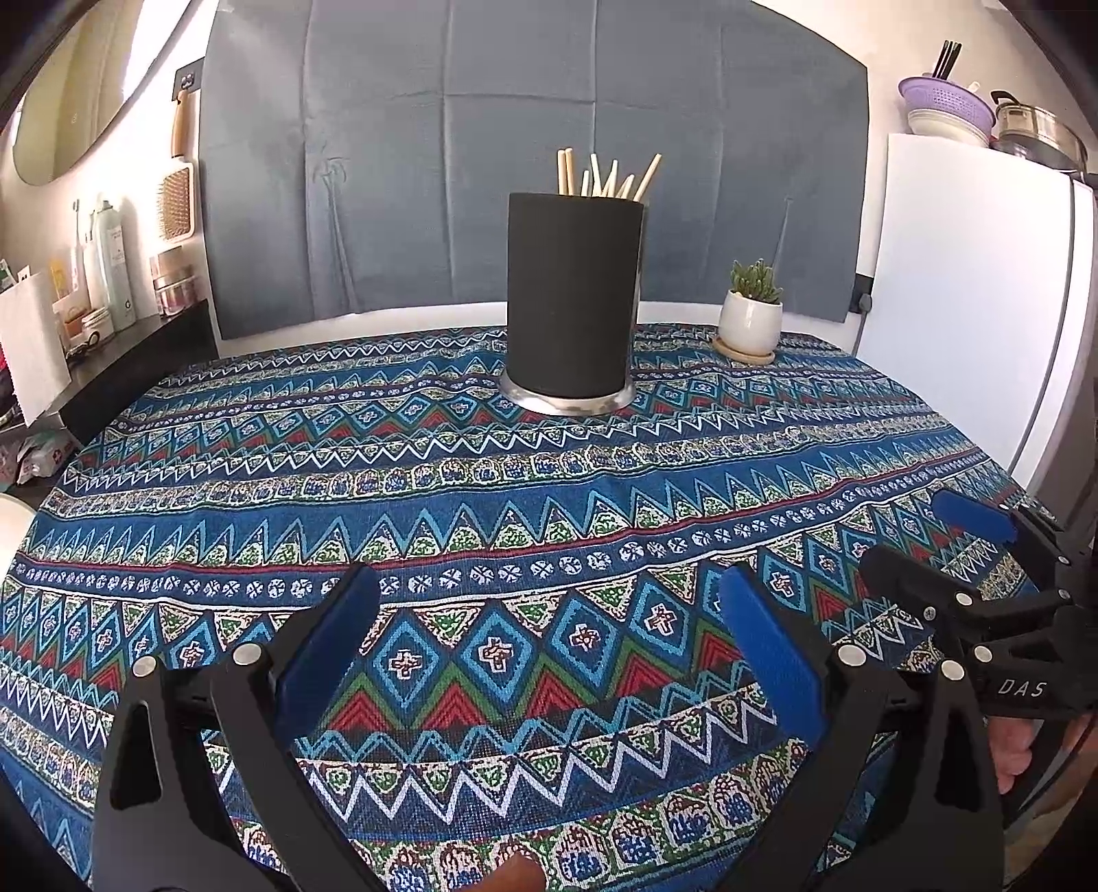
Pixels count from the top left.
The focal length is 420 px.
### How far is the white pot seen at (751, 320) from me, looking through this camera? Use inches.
It's roughly 17.1 in from the lens.

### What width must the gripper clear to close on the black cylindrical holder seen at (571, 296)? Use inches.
Roughly 3.8 in.

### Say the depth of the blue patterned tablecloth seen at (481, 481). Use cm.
The blue patterned tablecloth seen at (481, 481) sits about 25.0 cm away.

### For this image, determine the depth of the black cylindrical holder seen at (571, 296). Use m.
Approximately 0.281 m.

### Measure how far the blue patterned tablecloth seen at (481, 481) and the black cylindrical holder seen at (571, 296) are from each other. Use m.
Estimated: 0.141 m.

